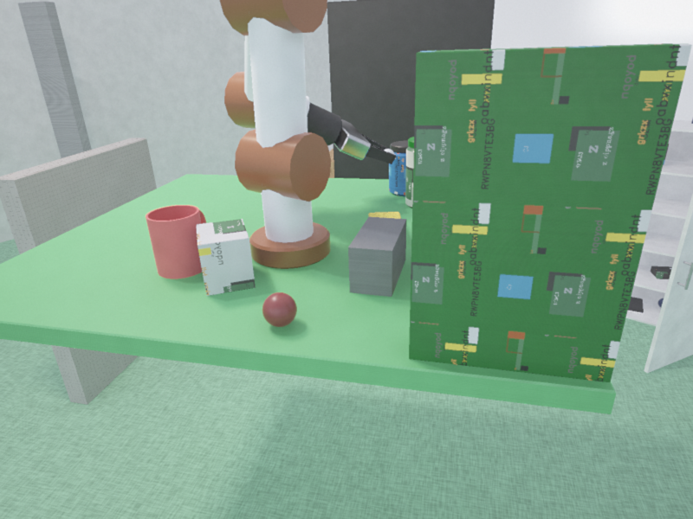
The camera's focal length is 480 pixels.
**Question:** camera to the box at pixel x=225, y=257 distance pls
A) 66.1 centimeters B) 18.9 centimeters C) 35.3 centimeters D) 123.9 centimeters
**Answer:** A)

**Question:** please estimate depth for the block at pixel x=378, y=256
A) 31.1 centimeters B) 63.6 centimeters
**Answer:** B)

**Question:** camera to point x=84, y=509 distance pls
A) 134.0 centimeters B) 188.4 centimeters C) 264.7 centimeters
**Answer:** A)

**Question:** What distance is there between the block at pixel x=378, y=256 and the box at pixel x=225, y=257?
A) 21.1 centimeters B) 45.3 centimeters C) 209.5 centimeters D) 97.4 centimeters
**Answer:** A)

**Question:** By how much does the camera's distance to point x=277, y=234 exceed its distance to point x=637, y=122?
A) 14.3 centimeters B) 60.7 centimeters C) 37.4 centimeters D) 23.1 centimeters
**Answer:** C)

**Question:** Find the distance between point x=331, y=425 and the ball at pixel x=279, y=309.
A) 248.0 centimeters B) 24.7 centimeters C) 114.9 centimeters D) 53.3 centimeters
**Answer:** C)

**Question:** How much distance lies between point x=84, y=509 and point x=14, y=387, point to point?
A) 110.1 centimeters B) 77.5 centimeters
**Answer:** B)

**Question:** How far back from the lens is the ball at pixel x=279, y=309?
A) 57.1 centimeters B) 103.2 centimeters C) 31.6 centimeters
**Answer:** A)

